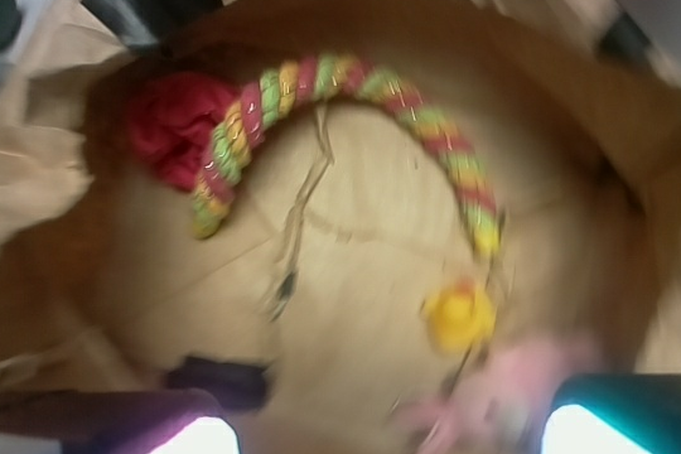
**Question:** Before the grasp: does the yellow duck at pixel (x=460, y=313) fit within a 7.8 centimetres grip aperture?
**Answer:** yep

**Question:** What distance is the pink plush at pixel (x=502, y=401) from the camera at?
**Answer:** 19.1 centimetres

